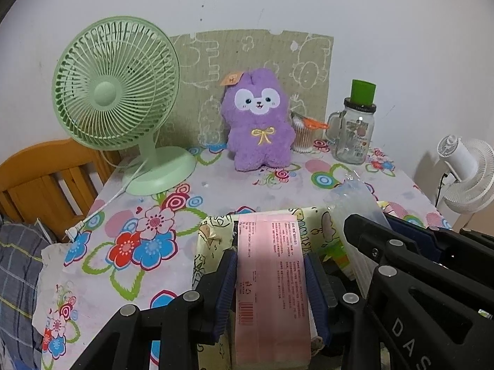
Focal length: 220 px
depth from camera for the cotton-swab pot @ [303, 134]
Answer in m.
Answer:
0.466
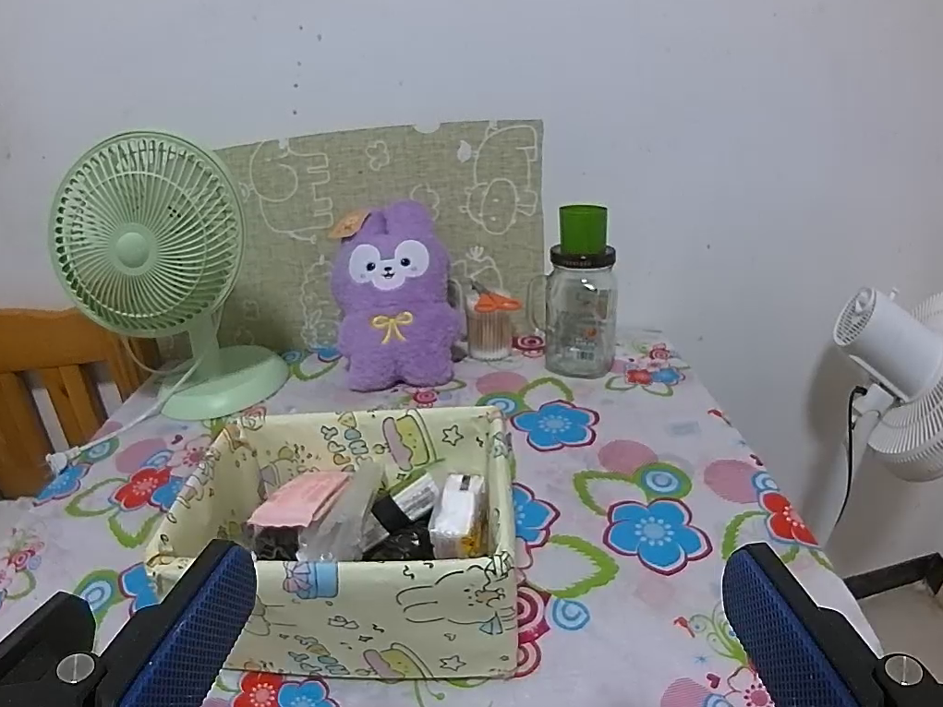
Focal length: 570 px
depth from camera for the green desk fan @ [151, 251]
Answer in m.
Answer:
0.464
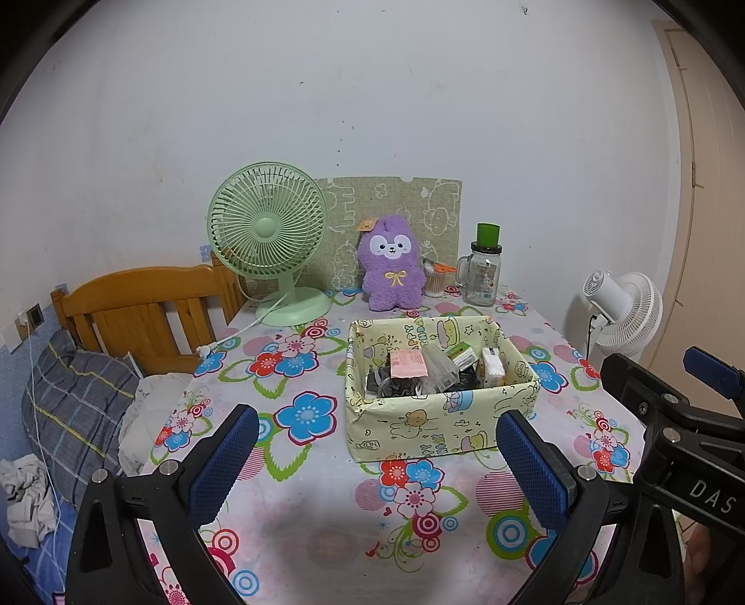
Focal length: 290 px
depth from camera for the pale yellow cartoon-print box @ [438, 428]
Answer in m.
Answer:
0.261
